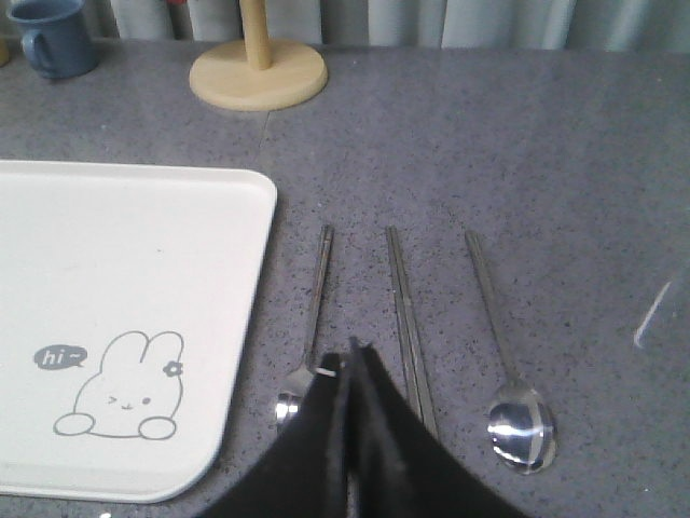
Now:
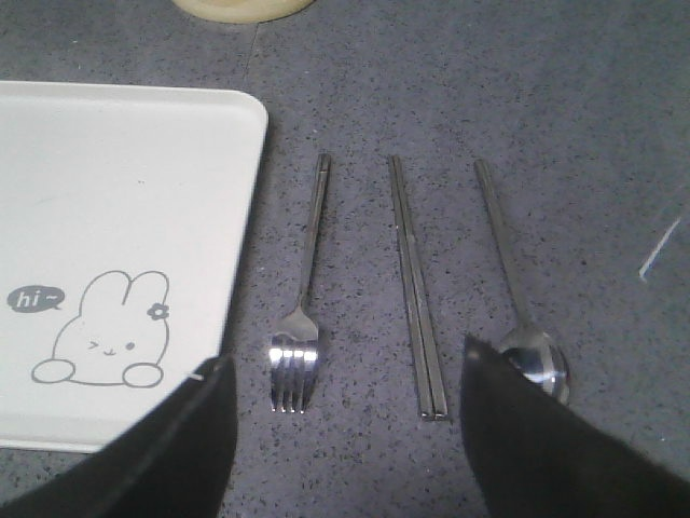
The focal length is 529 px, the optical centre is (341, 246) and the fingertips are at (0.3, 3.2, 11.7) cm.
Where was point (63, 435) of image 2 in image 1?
[82, 484]
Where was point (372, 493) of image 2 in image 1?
out of view
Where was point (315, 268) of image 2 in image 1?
[319, 329]
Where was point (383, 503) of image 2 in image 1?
out of view
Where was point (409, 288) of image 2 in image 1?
[405, 347]
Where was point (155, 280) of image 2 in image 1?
[171, 339]
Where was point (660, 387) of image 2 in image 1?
[642, 441]
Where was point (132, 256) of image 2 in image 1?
[150, 317]
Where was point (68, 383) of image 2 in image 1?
[88, 435]
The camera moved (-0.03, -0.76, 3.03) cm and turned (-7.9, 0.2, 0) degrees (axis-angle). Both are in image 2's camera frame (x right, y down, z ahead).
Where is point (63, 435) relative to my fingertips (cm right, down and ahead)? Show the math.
In image 1: (82, 484)
Lens distortion: small
Corrected for the turn = (82, 484) rotated by (7.9, -0.2, 0) degrees = (93, 401)
Parallax in y = 401 − 435 = -34 px
Pixels from centre = 401 − 246 = 155 px
Depth = (focal length × move down − pixels from centre × move ahead) ÷ parallax = (529 × (-0.76) − 155 × 3.03) ÷ (-34) = (-402.04 − 469.65) ÷ (-34) = -871.69 ÷ (-34) = 25.6 cm
Right of the camera ≈ -13.3 cm
Down from the camera ≈ 9.0 cm
From the fingertips = (right, down, depth) − fingertips = (-13.3, 9.0, 25.6) − (0.3, 3.2, 11.7) = (-13.6, 5.8, 13.9) cm
Between the fingers? no
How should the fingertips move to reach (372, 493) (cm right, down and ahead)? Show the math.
In image 1: out of view, so can't triangulate
Estimated depth ≈ 24.4 cm
Right of the camera = (x − centre x) × depth ÷ focal length = (372 − 341) × 24.4 ÷ 529 = 1.4 cm
Down from the camera = (y − centre y) × depth ÷ focal length = (493 − 246) × 24.4 ÷ 529 = 11.4 cm
From the fingertips = (right, down, depth) − fingertips = (1.4, 11.4, 24.4) − (0.3, 3.2, 11.7) = (1.1, 8.2, 12.7) cm
Between the fingers? no
